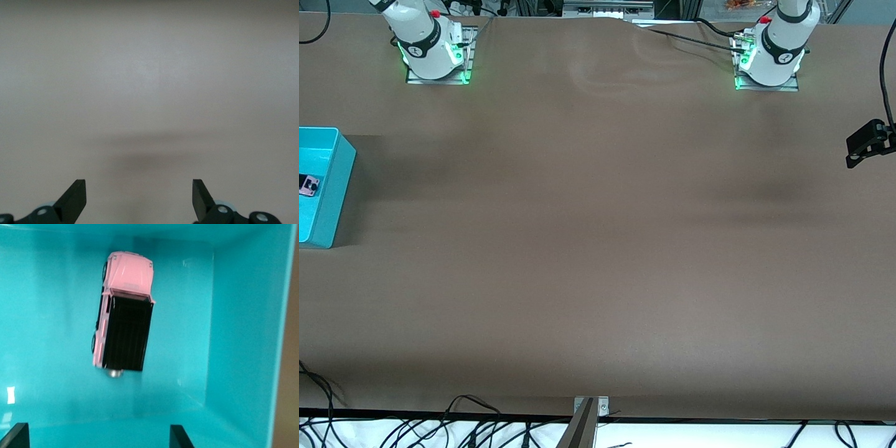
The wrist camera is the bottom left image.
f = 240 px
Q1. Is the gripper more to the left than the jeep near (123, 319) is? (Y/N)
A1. Y

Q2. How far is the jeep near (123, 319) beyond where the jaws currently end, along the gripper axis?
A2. 8.1 centimetres

